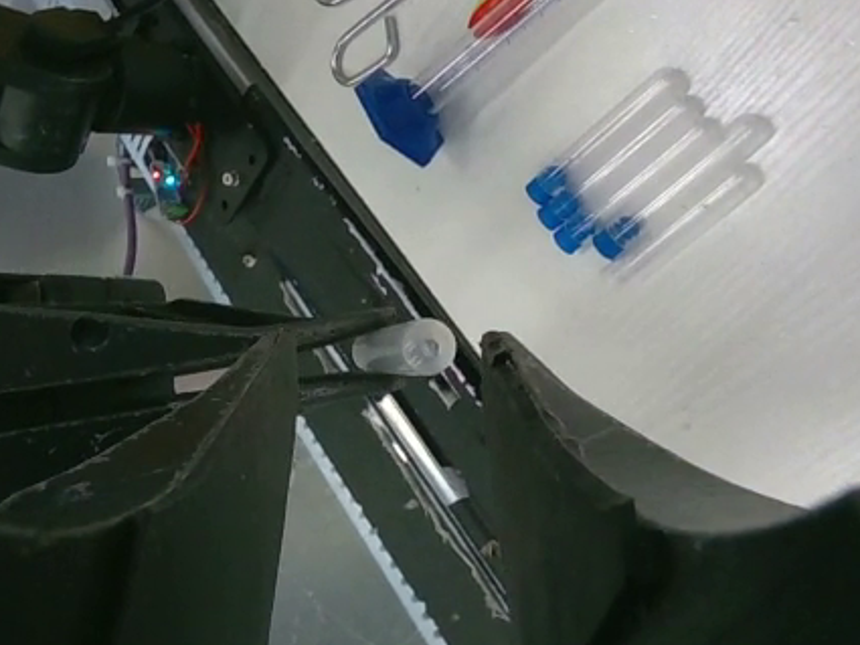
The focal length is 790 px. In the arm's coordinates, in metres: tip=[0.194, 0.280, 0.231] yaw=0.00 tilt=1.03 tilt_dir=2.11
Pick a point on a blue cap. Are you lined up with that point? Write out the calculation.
Blue cap: at (401, 112)
Going straight down, the gripper lands at: (745, 271)
Error right in the picture ≈ -0.148 m
Error up in the picture ≈ 0.071 m
Picture right, in the arm's axes = (cos(yaw), sin(yaw)) = (cos(0.00), sin(0.00)) = (1.000, 0.000)
Picture up, in the arm's axes = (-sin(yaw), cos(yaw)) = (0.000, 1.000)
Move = error right × picture right + error up × picture up = -0.148 × (1.000, 0.000) + 0.071 × (0.000, 1.000) = (-0.148, 0.071) m
New position = tip + move = (0.194, 0.280) + (-0.148, 0.071) = (0.046, 0.351) m
Length of the move = √((-0.148)² + 0.071²) = 0.164 m
Lined up (within 0.02 m)? 0.164 ≥ 0.02, so no
